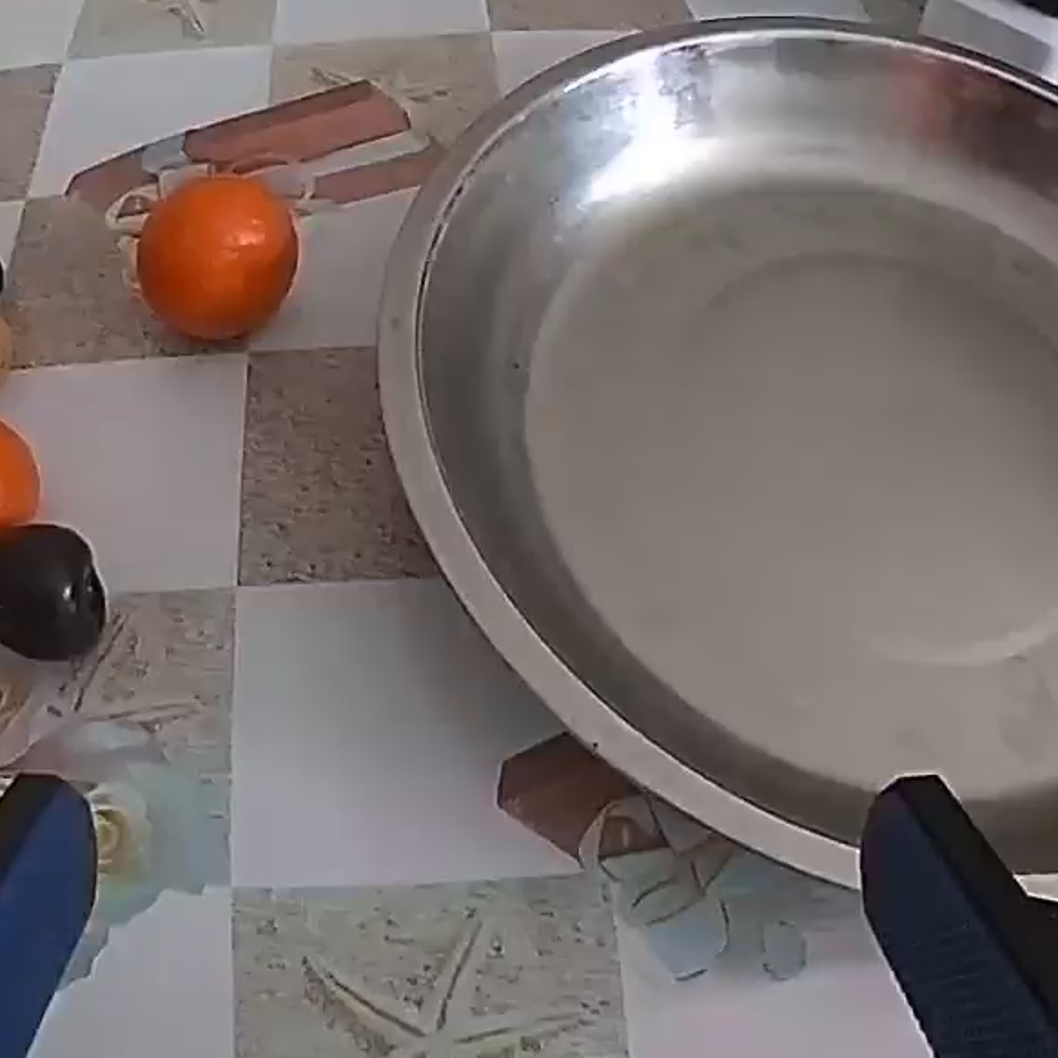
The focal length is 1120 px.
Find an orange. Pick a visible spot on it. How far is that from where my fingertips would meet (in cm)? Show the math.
Where the fingertips would meet: at (479, 797), depth: about 12.9 cm
Orange: at (218, 238), depth: about 22.7 cm
Ahead = object depth - fingertip depth = 22.7 - 12.9 = 9.8 cm
Right of the fingertips: about -5.4 cm
Down from the fingertips: about -9.0 cm
Straight-line distance = sqrt(ahead^2 + right^2 + down^2) = sqrt(9.8^2 + (-5.4)^2 + (-9.0)^2) = 14.4 cm
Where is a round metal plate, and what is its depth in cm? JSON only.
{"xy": [842, 418], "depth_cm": 24.0}
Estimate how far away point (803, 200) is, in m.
0.28
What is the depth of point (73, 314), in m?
0.26
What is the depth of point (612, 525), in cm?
22.4
